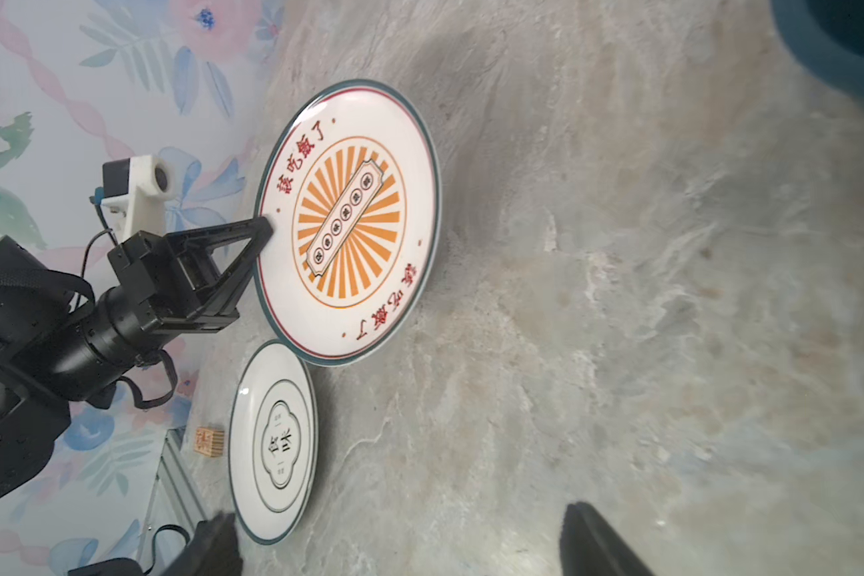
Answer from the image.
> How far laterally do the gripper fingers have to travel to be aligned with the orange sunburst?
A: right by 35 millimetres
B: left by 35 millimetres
B: left by 35 millimetres
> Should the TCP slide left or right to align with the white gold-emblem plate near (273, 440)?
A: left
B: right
A: left
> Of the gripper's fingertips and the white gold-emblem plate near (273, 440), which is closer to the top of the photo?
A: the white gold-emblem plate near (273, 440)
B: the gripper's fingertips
A: the white gold-emblem plate near (273, 440)
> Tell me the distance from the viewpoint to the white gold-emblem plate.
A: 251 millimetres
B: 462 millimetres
B: 462 millimetres
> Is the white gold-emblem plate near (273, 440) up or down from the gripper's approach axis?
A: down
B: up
A: down
